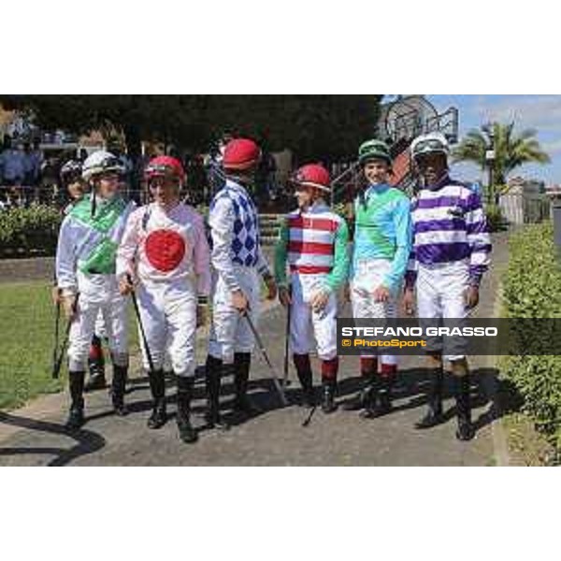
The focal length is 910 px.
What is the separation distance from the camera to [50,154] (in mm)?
5531

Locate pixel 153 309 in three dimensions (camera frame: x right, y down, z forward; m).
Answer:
(-0.70, 0.16, 5.04)

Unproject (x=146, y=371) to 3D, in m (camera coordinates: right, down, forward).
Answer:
(-0.82, 0.56, 5.61)

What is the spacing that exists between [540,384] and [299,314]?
143cm

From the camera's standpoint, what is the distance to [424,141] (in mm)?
4762

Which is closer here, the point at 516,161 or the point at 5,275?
the point at 516,161

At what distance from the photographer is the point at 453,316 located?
4.91 metres

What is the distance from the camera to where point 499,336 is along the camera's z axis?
5254mm

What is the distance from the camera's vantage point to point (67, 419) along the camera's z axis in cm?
523

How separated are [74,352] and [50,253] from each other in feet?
4.41

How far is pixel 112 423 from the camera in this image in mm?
5191

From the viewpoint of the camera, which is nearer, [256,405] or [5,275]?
[256,405]

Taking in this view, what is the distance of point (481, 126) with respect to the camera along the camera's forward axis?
186 inches

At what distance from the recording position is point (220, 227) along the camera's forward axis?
4949 millimetres

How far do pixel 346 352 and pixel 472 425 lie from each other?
830 mm

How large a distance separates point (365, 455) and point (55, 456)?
5.21ft

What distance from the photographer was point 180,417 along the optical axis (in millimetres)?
4984

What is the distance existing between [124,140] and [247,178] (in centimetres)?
76

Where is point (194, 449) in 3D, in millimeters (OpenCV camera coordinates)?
(-452, 882, 4773)

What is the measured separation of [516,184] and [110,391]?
2682 millimetres

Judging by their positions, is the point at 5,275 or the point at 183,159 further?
the point at 5,275
